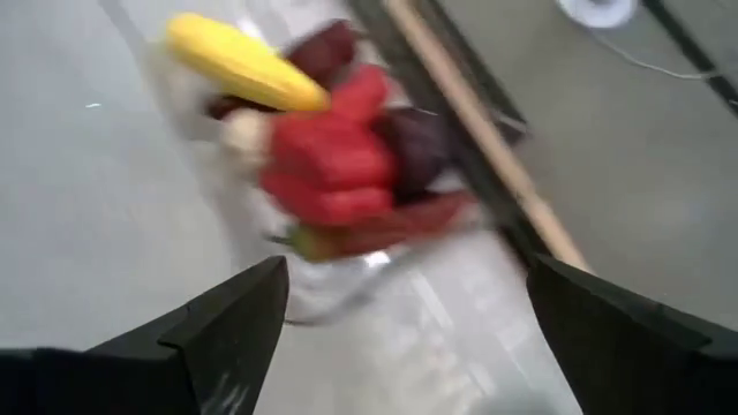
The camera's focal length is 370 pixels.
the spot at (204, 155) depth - 11.9 inches
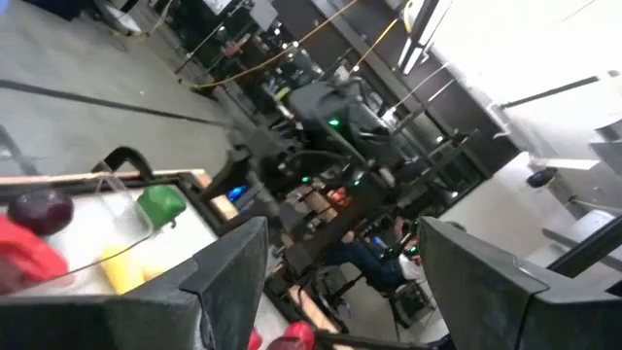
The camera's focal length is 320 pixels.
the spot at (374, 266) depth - 86.7 inches
